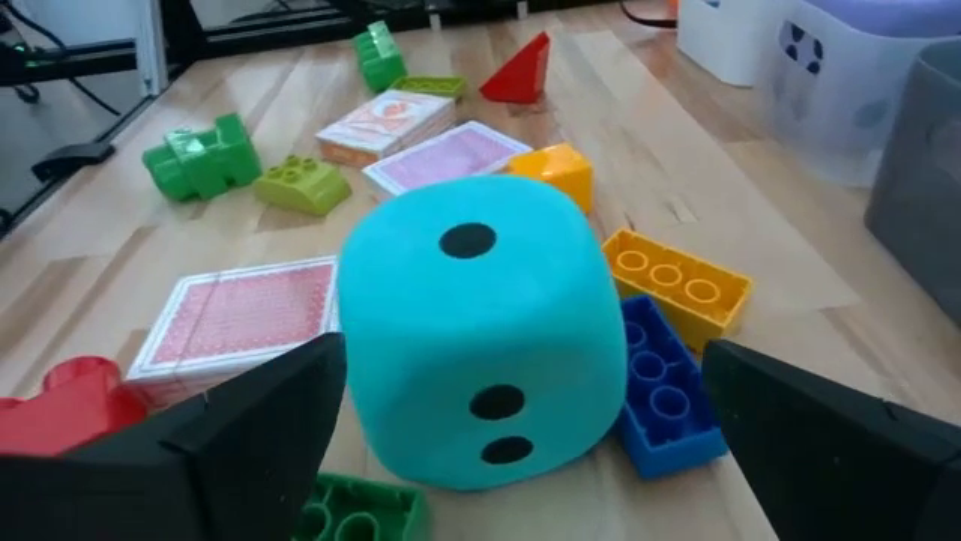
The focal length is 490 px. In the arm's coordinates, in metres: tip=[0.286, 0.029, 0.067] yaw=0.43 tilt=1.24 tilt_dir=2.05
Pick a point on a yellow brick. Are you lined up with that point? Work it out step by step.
Yellow brick: pixel (677, 283)
Spot straight below the gripper: (544, 519)
Error right in the image ≈ 0.064 m
Error up in the image ≈ 0.083 m
Image right, in the arm's axes = (cos(yaw), sin(yaw)) = (cos(0.43), sin(0.43)) = (0.909, 0.417)
Image up, in the arm's axes = (-sin(yaw), cos(yaw)) = (-0.417, 0.909)
Move = error right × image right + error up × image up = 0.064 × (0.909, 0.417) + 0.083 × (-0.417, 0.909) = (0.024, 0.102) m
Target = tip + move = (0.286, 0.029) + (0.024, 0.102) = (0.310, 0.131) m
Length of the move = √(0.024² + 0.102²) = 0.105 m
Lined up (within 0.02 m)? 0.105 ≥ 0.02, so no
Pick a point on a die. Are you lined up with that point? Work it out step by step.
Die: pixel (479, 338)
Spot straight below the gripper: (544, 519)
Error right in the image ≈ -0.012 m
Error up in the image ≈ 0.011 m
Image right, in the arm's axes = (cos(yaw), sin(yaw)) = (cos(0.43), sin(0.43)) = (0.909, 0.417)
Image up, in the arm's axes = (-sin(yaw), cos(yaw)) = (-0.417, 0.909)
Move = error right × image right + error up × image up = -0.012 × (0.909, 0.417) + 0.011 × (-0.417, 0.909) = (-0.015, 0.005) m
Target = tip + move = (0.286, 0.029) + (-0.015, 0.005) = (0.271, 0.034) m
Length of the move = √((-0.015)² + 0.005²) = 0.016 m
Lined up (within 0.02 m)? 0.016 < 0.02, so yes
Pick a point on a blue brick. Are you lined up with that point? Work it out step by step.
Blue brick: pixel (658, 394)
Spot straight below the gripper: (544, 519)
Error right in the image ≈ 0.042 m
Error up in the image ≈ 0.030 m
Image right, in the arm's axes = (cos(yaw), sin(yaw)) = (cos(0.43), sin(0.43)) = (0.909, 0.417)
Image up, in the arm's axes = (-sin(yaw), cos(yaw)) = (-0.417, 0.909)
Move = error right × image right + error up × image up = 0.042 × (0.909, 0.417) + 0.030 × (-0.417, 0.909) = (0.026, 0.045) m
Target = tip + move = (0.286, 0.029) + (0.026, 0.045) = (0.312, 0.074) m
Length of the move = √(0.026² + 0.045²) = 0.052 m
Lined up (within 0.02 m)? 0.052 ≥ 0.02, so no
